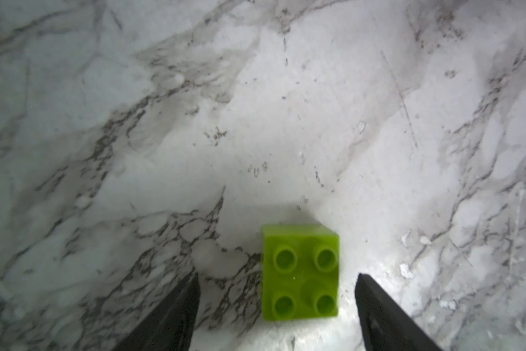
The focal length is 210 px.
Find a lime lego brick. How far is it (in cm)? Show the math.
Location: (300, 248)
Edge pixels: (263, 272), (338, 272)
Size in pixels = 338 - 263 = 75 px
True size ≈ 3.2 cm
Depth = focal length · true size / size in pixels = 210 · 3.2 / 75 = 9.0 cm
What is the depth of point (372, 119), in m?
0.106
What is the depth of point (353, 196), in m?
0.103
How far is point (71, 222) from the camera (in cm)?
8.3
